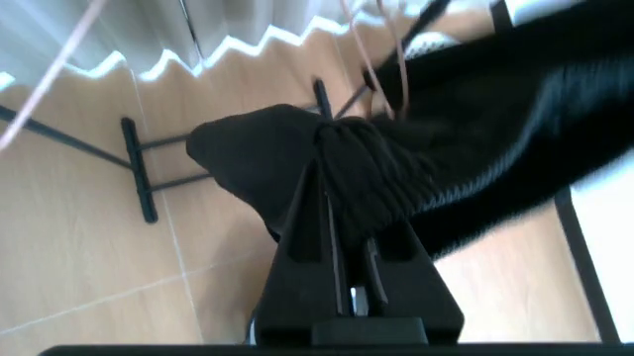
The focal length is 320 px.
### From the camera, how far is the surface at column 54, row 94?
Around 118.1 cm.

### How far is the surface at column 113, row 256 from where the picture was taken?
About 115.2 cm from the camera.

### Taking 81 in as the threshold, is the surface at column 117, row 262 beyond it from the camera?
nope

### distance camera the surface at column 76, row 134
117.5 cm, roughly.

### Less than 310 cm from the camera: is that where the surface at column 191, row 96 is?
yep

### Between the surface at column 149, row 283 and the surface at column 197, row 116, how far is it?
Just about 65.0 cm.

